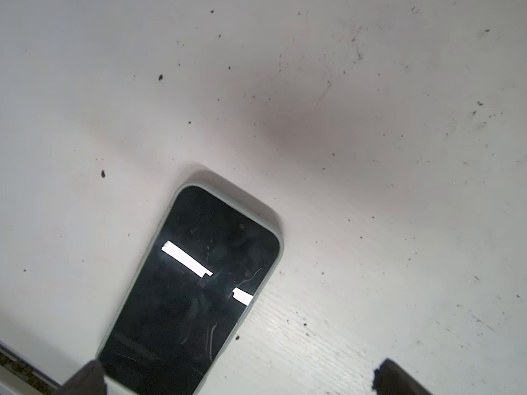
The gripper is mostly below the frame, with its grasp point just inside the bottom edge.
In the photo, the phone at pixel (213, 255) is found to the left of the gripper.
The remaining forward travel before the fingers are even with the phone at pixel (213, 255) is 8.2 cm.
